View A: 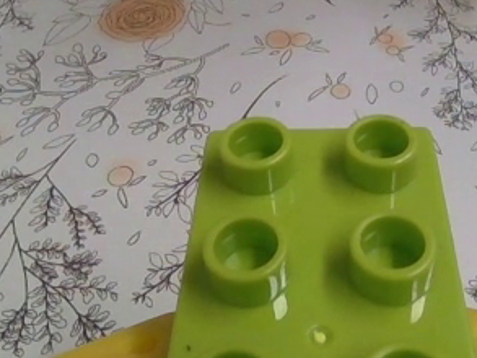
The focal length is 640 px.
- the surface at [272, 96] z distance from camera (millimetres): 248
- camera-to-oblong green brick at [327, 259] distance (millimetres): 75
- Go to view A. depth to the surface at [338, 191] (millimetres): 80
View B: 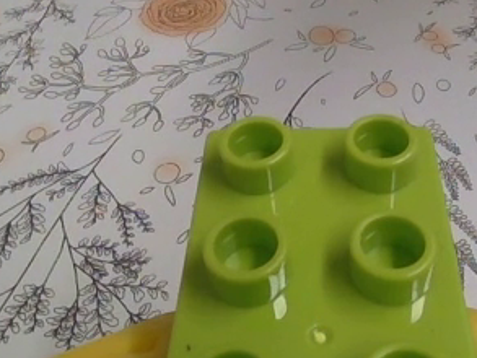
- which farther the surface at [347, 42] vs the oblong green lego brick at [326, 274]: surface at [347, 42]
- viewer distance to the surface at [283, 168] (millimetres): 80
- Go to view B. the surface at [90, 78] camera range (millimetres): 261
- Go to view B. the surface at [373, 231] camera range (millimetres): 74
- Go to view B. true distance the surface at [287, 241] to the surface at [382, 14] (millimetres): 225
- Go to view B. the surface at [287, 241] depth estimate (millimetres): 71
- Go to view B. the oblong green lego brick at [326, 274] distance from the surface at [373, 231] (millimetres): 7
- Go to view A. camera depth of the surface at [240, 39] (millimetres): 274
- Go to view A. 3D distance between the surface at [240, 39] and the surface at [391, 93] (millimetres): 72
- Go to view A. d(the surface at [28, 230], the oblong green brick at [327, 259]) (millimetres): 161
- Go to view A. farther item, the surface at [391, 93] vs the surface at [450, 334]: surface at [391, 93]
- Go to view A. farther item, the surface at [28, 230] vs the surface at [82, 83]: surface at [82, 83]
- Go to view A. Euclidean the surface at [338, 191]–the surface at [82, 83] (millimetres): 200
